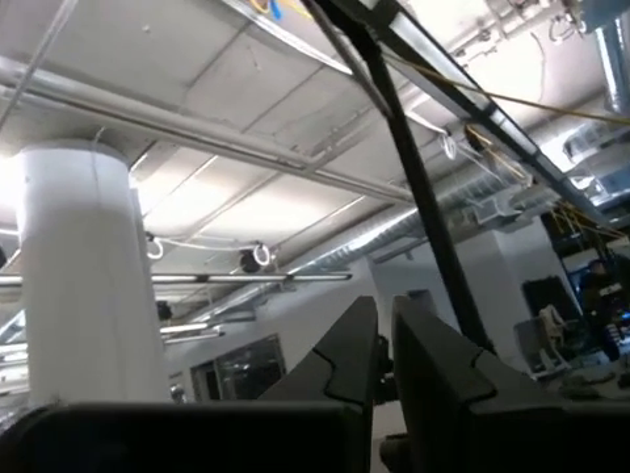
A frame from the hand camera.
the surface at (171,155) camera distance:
361 centimetres.
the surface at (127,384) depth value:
266 centimetres.
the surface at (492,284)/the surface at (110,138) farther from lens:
The surface at (492,284).
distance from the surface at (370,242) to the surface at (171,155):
285 centimetres.
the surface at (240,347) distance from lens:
588 centimetres.
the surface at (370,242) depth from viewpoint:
557 centimetres.
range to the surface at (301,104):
338 centimetres.
